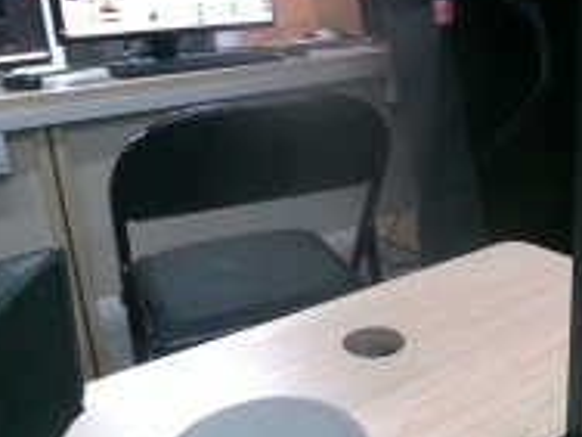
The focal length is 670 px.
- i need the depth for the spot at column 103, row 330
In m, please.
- Approximately 1.74 metres.
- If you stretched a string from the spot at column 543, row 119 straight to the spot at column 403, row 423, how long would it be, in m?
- Approximately 1.35 metres.
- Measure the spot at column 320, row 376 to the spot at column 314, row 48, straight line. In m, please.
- Approximately 1.66 metres.
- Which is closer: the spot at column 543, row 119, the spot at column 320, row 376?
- The spot at column 320, row 376.
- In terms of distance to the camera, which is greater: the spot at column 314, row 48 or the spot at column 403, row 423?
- The spot at column 314, row 48.
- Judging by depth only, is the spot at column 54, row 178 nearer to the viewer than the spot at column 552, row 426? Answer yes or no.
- No.
